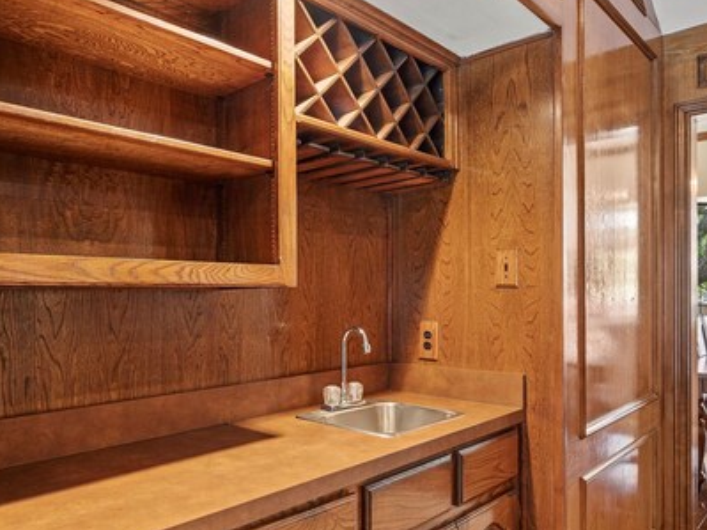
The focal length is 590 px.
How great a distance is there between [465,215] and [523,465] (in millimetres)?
890

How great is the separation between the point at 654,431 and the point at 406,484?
1.65 m

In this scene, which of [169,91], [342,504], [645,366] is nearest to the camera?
[342,504]

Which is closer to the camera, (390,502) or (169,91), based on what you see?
(390,502)

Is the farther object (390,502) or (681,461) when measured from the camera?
(681,461)

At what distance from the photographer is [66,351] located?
58.0 inches

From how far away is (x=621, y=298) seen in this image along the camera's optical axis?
7.51 feet

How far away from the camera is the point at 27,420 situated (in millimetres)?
1361

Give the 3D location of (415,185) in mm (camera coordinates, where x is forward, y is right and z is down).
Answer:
(2223, 233, -296)

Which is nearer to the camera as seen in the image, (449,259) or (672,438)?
(449,259)

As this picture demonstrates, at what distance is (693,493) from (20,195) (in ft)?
9.55

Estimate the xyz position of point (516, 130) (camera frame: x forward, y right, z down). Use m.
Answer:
(2.02, 0.55, -0.45)

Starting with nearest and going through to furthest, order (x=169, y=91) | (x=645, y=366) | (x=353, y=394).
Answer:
1. (x=169, y=91)
2. (x=353, y=394)
3. (x=645, y=366)

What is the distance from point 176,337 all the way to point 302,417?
46cm

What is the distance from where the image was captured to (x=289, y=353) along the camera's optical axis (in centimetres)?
200

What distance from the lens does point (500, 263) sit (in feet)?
6.65

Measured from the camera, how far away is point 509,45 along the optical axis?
204 centimetres

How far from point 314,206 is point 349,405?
0.71 m

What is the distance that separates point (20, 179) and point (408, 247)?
4.52ft

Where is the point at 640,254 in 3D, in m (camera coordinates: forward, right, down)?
(2.49, 1.22, -0.04)

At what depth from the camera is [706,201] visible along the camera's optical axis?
6.06 meters

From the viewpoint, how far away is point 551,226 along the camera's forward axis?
6.23 feet

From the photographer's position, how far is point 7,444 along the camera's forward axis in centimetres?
133
